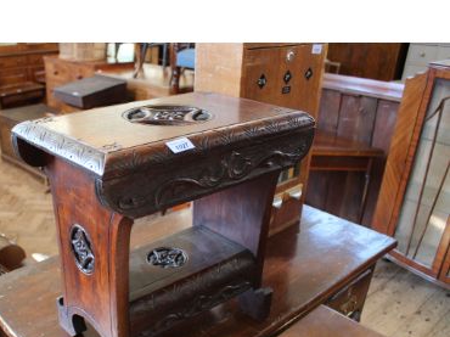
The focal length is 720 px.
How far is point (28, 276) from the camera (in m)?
1.458
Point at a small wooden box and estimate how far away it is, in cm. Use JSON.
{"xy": [93, 91], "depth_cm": 318.6}
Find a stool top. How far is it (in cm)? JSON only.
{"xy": [168, 146], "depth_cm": 105.0}
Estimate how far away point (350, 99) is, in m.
2.680
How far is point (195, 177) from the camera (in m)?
1.091
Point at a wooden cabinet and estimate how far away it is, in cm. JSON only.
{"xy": [275, 88], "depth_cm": 150.1}
